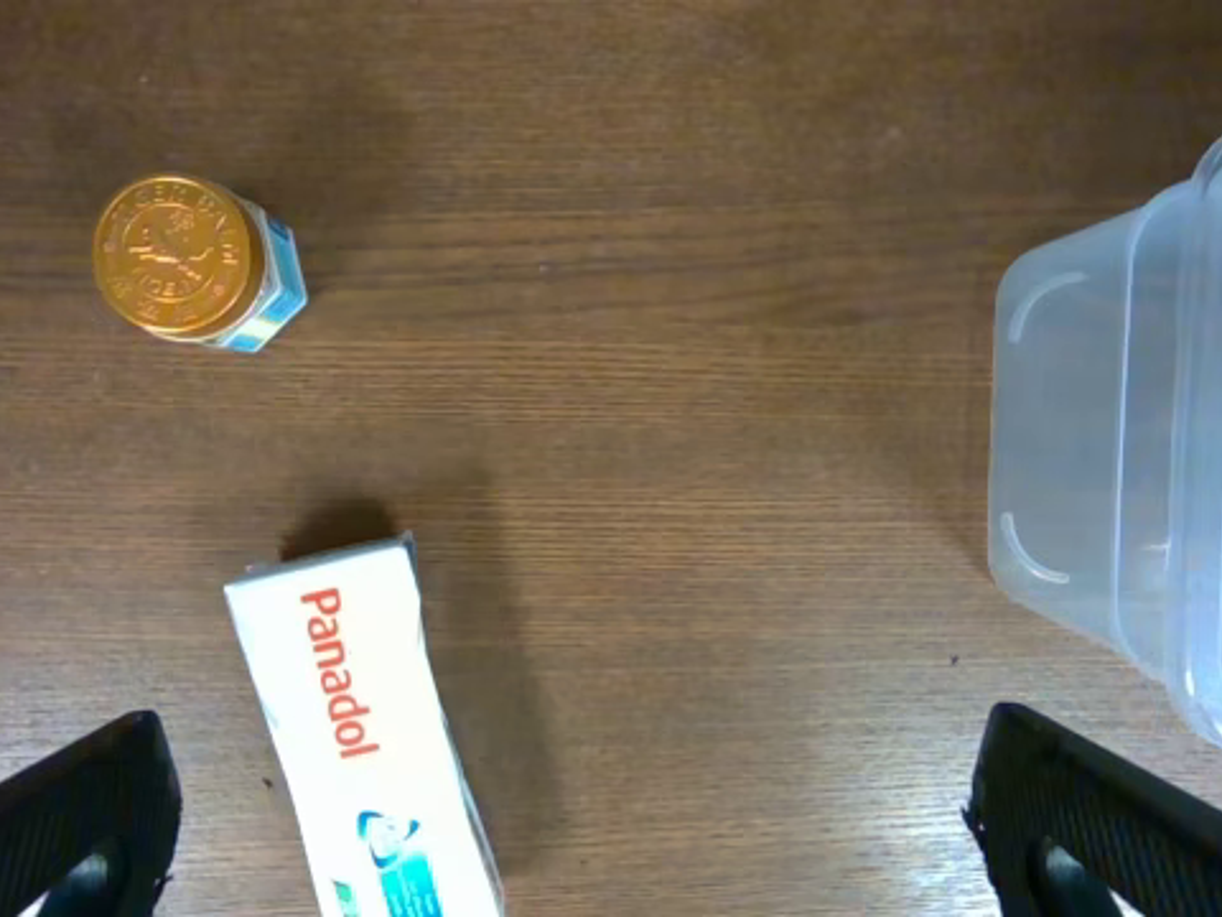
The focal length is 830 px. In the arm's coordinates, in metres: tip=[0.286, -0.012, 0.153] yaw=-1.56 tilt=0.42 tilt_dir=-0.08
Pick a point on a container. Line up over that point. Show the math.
Container: at (1195, 485)
Where the gripper would land: (559, 547)
Offset right in the image ~ 0.127 m
Offset up in the image ~ 0.028 m
Image right, in the arm's axes = (cos(yaw), sin(yaw)) = (cos(-1.56), sin(-1.56)) = (0.011, -1.000)
Image up, in the arm's axes = (-sin(yaw), cos(yaw)) = (1.000, 0.011)
Move = offset right * image right + offset up * image up = 0.127 * (0.011, -1.000) + 0.028 * (1.000, 0.011) = (0.029, -0.127) m
Goal = tip + move = (0.286, -0.012) + (0.029, -0.127) = (0.315, -0.139) m
Length of the move = sqrt(0.029**2 + (-0.127)**2) = 0.130 m
Already lined up (within 0.02 m)? 0.130 >= 0.02, so no
